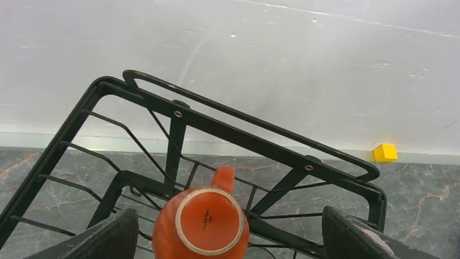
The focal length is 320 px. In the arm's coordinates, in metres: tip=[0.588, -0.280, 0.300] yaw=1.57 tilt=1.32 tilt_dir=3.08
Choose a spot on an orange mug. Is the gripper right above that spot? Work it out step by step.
Orange mug: pixel (200, 235)
Going straight down, the gripper lands at: (217, 231)
Offset right in the image ~ -0.009 m
Offset up in the image ~ -0.003 m
Image right, in the arm's axes = (cos(yaw), sin(yaw)) = (cos(1.57), sin(1.57)) = (0.001, 1.000)
Image up, in the arm's axes = (-sin(yaw), cos(yaw)) = (-1.000, 0.001)
Move = offset right * image right + offset up * image up = -0.009 * (0.001, 1.000) + (-0.003) * (-1.000, 0.001) = (0.003, -0.009) m
New position = tip + move = (0.588, -0.280) + (0.003, -0.009) = (0.591, -0.289) m
Distance to move = sqrt(0.003**2 + (-0.009)**2) = 0.009 m
Lined up (within 0.02 m)? 0.009 < 0.02, so yes
